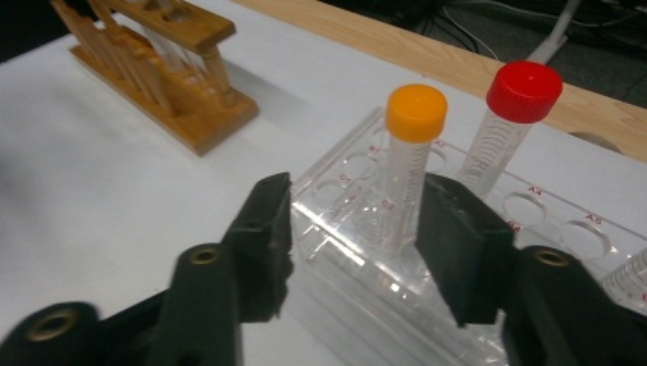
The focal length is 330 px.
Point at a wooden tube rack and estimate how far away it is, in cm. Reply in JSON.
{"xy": [182, 77], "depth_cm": 31.8}
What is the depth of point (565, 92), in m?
0.325
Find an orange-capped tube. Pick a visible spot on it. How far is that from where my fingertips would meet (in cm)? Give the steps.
Where the fingertips would meet: pixel (349, 201), depth ≈ 11.2 cm
Orange-capped tube: pixel (417, 105), depth ≈ 11.4 cm
Forward = object depth - fingertip depth = 11.4 - 11.2 = 0.2 cm
Right of the fingertips ≈ 2.4 cm
Down from the fingertips ≈ -3.3 cm
Distance = sqrt(forward^2 + right^2 + down^2) = sqrt(0.2^2 + 2.4^2 + (-3.3)^2) = 4.1 cm
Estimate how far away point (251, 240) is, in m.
0.072
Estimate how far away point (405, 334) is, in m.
0.182
